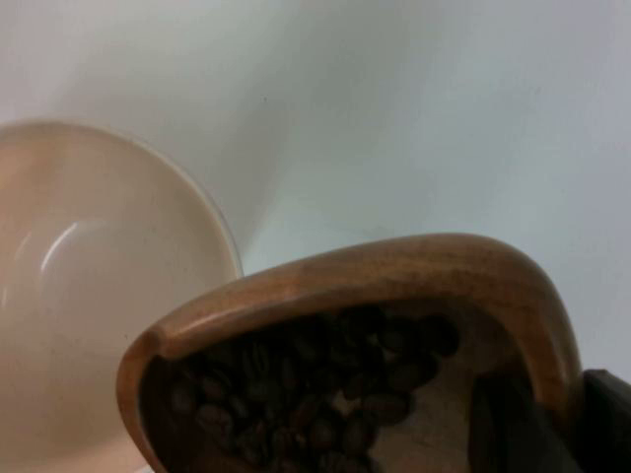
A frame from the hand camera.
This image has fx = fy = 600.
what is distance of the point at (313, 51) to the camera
~414 mm
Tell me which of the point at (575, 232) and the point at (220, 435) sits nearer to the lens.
the point at (220, 435)
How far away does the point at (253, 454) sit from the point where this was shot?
~128 mm
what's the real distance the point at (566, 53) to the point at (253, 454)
~305 mm
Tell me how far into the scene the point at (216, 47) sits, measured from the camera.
~447 mm
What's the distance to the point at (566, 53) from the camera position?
~340 mm
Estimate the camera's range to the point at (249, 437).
~126 mm
